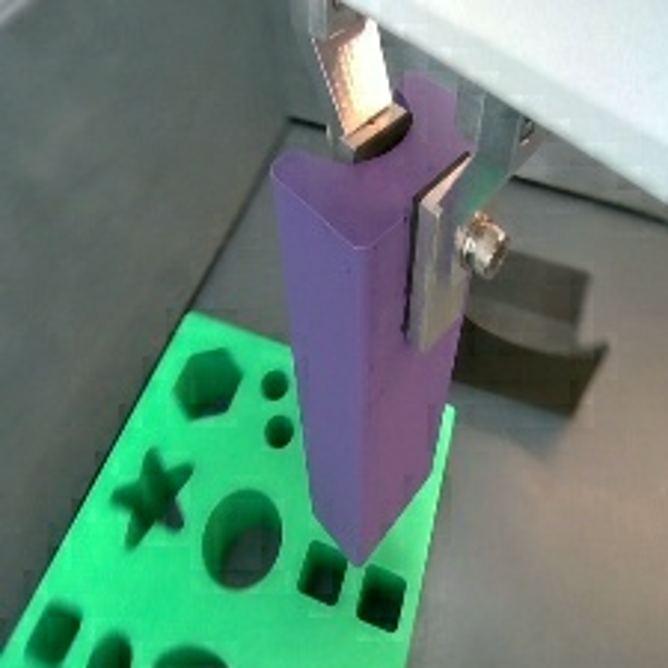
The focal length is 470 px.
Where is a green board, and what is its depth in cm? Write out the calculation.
Location: (200, 547)
Edges: (80, 510), (410, 638)
Apparent size = sqrt((410 - 80)^2 + (638 - 510)^2) = 354 px
True size: about 22.7 cm
Depth = focal length * true size / apparent size = 470 * 22.7 / 354 = 30.1 cm
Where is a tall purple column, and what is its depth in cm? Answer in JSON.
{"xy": [369, 402], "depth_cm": 15.9}
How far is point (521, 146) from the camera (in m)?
0.10
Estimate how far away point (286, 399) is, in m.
0.35
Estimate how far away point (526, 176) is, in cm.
53.8
